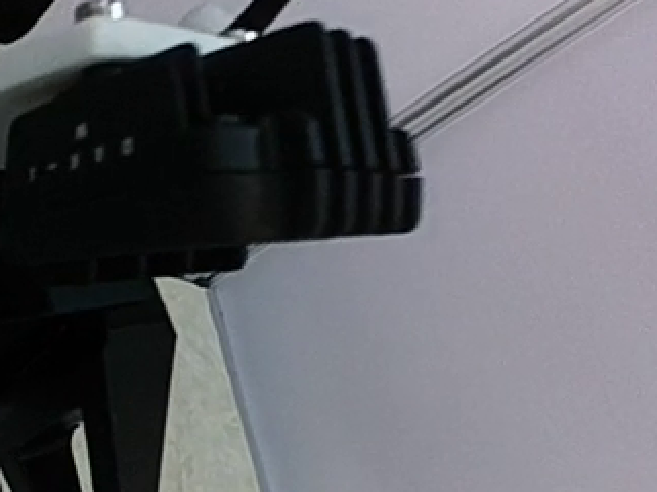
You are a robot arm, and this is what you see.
If I'm looking through this camera, how far away is the spot at (639, 130)?
65.3 cm
How far is the spot at (629, 44) from where the picture was taken?
68.1 cm
what is distance of the spot at (639, 62) to the camera
67.0 cm
nearer the camera? the spot at (357, 146) or the spot at (547, 44)
the spot at (357, 146)
What depth does the camera see the spot at (44, 121) at?
8.6 cm
Can you tell how far the spot at (418, 419) is from the camera?
69.1 cm
